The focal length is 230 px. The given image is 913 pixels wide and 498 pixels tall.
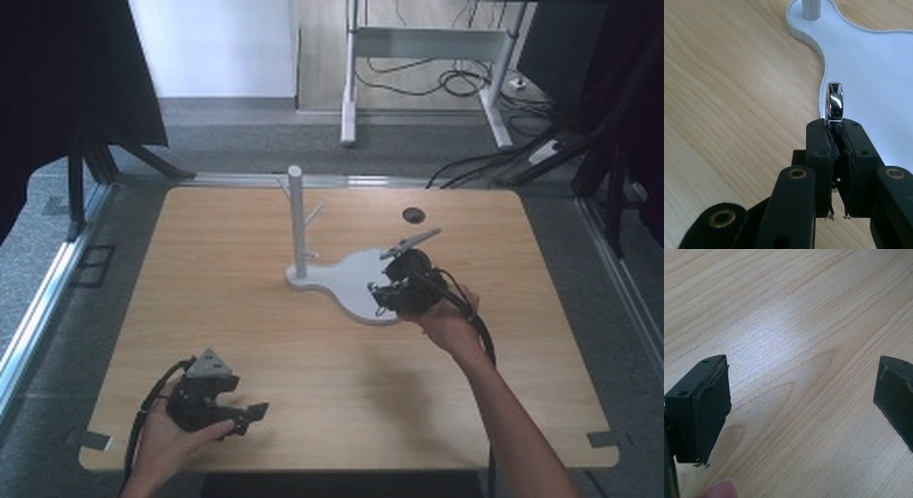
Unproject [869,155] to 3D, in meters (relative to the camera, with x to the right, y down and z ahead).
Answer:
(0.028, 0.011, 0.075)

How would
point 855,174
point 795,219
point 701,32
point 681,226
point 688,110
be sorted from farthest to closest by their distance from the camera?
point 701,32 > point 688,110 > point 681,226 > point 855,174 > point 795,219

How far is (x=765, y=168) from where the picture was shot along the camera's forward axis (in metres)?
0.216

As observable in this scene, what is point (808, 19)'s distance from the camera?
0.250m

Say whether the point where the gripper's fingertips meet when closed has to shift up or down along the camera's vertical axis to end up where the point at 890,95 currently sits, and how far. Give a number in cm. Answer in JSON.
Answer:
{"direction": "up", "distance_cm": 3.5}

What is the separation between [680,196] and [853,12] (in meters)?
0.271

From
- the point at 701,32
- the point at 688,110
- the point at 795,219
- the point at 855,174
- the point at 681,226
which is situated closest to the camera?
the point at 795,219

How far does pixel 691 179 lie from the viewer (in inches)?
8.80

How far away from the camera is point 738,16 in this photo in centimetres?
28.3

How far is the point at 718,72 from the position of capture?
258 mm

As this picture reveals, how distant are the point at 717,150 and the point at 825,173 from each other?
0.172m

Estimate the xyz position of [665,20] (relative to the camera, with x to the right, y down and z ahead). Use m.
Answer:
(-0.151, -0.129, 0.296)

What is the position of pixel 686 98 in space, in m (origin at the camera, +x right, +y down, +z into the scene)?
(-0.108, -0.028, 0.254)

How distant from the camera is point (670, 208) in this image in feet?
0.713

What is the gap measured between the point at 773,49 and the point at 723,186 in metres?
0.155

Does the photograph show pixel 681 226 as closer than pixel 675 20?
Yes

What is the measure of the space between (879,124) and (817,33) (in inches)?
4.69

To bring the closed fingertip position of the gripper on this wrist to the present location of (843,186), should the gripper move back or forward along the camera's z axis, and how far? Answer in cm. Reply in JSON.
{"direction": "back", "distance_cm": 2.4}

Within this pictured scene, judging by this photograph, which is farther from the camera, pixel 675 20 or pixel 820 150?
pixel 675 20

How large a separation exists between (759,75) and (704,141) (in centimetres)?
8.9

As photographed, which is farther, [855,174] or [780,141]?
[780,141]

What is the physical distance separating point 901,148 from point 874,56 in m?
0.099

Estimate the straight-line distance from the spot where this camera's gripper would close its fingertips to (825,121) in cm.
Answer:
0.8

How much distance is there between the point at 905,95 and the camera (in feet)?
0.677

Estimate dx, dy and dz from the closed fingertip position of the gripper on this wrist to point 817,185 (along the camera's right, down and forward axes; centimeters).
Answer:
(-1.1, 1.5, -3.3)

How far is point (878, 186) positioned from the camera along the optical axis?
0.221 ft

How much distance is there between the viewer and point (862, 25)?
0.836 ft
